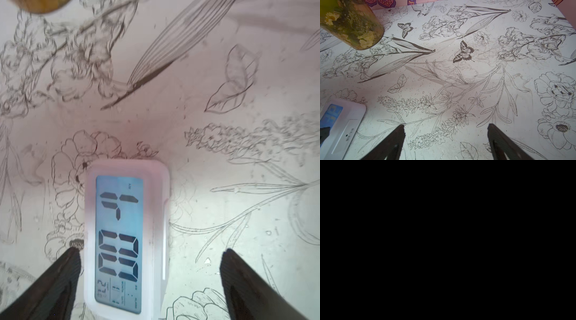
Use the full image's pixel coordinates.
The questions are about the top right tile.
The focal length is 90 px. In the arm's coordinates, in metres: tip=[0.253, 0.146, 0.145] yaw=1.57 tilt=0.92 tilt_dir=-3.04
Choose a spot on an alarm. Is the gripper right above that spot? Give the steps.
Alarm: pixel (340, 124)
Going straight down, the gripper lands at: (453, 127)
Error right in the picture ≈ -0.254 m
Error up in the picture ≈ 0.002 m
Picture right, in the arm's axes = (cos(yaw), sin(yaw)) = (cos(1.57), sin(1.57)) = (0.001, 1.000)
Picture up, in the arm's axes = (-sin(yaw), cos(yaw)) = (-1.000, 0.001)
Move = error right × picture right + error up × picture up = -0.254 × (0.001, 1.000) + 0.002 × (-1.000, 0.001) = (-0.002, -0.254) m
New position = tip + move = (0.253, 0.146) + (-0.002, -0.254) = (0.251, -0.108) m
Length of the move = √((-0.002)² + (-0.254)²) = 0.254 m
Lined up (within 0.02 m)? 0.254 ≥ 0.02, so no
